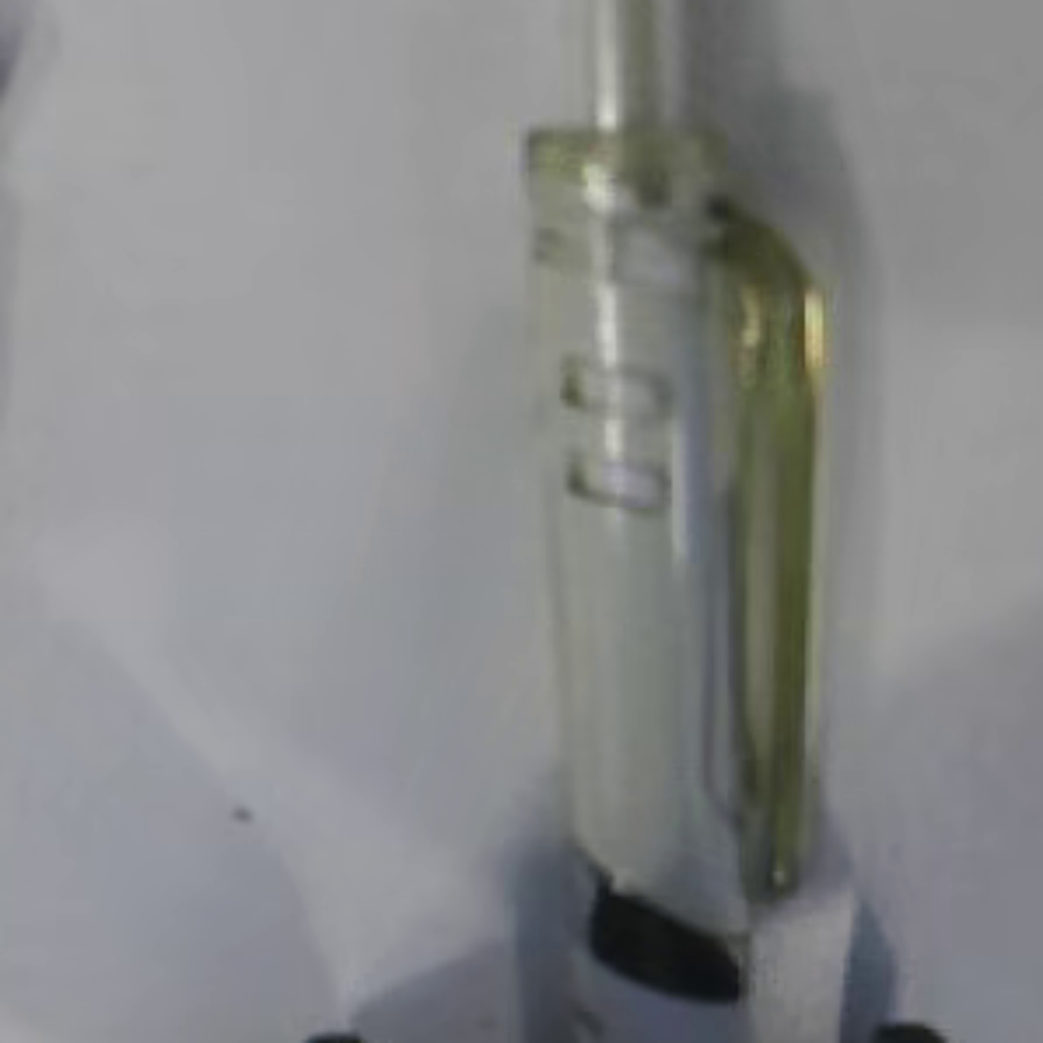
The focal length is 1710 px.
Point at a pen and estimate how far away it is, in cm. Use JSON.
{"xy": [680, 341], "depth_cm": 9.2}
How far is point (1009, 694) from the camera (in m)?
0.109
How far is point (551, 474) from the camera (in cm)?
9.8
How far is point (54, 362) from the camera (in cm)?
10.1
